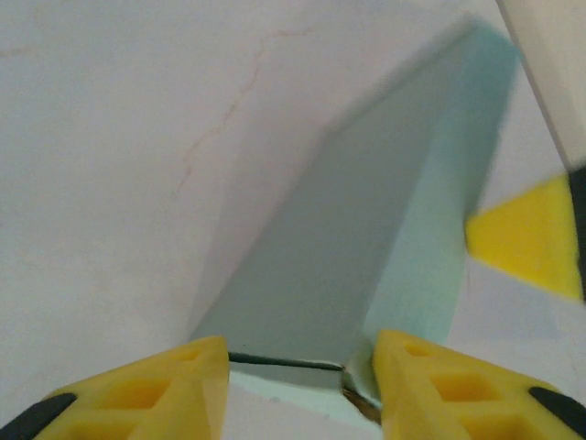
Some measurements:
Q1. What's the distance from my viewpoint to the spot at pixel (x=46, y=250)?
A1. 173 mm.

Q2. i need the depth for the spot at pixel (x=22, y=130)
A2. 182 mm.

Q3. Need to know if the spot at pixel (x=174, y=341) is further from the camera than the spot at pixel (x=511, y=181). (yes/no)
A3. No.

Q4. Work out how far the spot at pixel (x=236, y=140) is from the camera's viewpoint.
A4. 246 mm.

Q5. Tell me the distance between the spot at pixel (x=511, y=181) and the spot at pixel (x=174, y=341).
A5. 409 mm.

Q6. How much further from the lens than the spot at pixel (x=47, y=226) is the spot at pixel (x=287, y=32)?
A6. 126 mm.

